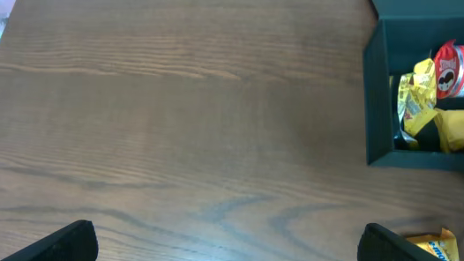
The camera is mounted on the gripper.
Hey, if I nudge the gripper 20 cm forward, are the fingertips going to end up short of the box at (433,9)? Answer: yes
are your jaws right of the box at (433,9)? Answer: no
